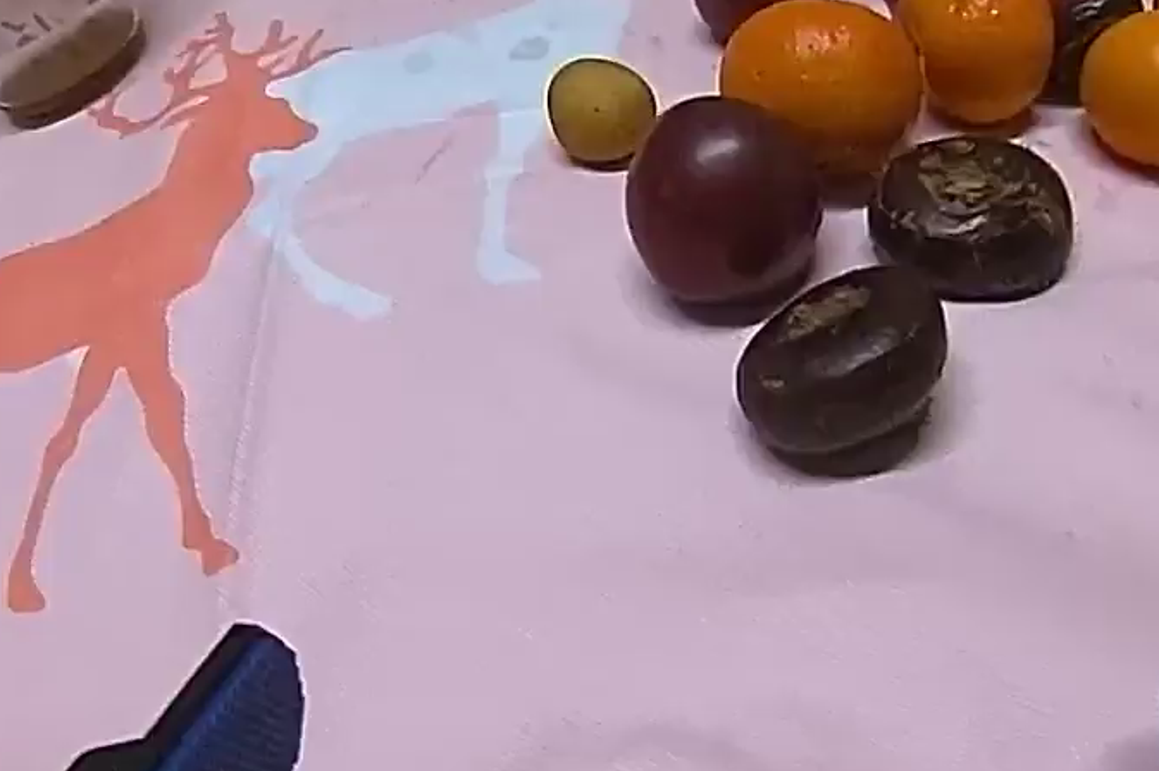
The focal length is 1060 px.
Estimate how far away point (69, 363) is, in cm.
22.8
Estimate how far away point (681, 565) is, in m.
0.176
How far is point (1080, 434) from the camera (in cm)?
18.6
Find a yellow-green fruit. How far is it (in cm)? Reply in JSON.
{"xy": [596, 107], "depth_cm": 24.7}
